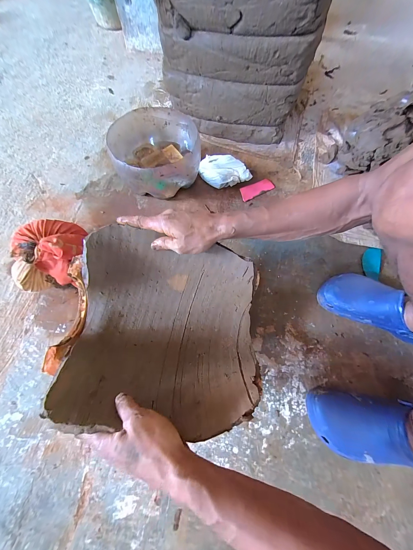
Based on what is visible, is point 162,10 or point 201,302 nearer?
point 201,302

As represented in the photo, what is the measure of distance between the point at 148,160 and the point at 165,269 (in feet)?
1.362

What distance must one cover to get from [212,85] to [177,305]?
603 mm

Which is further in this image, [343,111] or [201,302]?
[343,111]

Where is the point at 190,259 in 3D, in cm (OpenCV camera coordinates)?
(-3.1, -2.9, 40.6)

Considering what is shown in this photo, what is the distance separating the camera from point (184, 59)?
0.559 m

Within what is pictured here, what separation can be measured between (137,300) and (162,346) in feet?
0.347

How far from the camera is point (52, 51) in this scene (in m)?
0.970

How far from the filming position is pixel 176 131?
0.653 meters

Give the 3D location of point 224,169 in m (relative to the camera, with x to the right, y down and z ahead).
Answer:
(0.052, -0.303, 0.612)

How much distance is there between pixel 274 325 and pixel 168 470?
1.152 ft

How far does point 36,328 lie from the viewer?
1.603ft

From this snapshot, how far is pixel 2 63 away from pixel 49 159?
698 mm

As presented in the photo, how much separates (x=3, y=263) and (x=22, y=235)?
5.72 inches

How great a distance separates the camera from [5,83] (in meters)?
0.857

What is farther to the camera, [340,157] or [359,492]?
[340,157]

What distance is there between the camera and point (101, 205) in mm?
623

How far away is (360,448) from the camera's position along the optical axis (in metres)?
0.376

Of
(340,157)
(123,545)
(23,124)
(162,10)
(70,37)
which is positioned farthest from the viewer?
(70,37)

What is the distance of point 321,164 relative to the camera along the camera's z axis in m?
0.683

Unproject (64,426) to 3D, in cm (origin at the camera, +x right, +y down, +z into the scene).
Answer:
(-16.8, 18.0, 25.4)

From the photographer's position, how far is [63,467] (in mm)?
401

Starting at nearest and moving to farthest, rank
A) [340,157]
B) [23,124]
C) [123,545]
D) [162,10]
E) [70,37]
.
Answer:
[123,545] → [162,10] → [340,157] → [23,124] → [70,37]
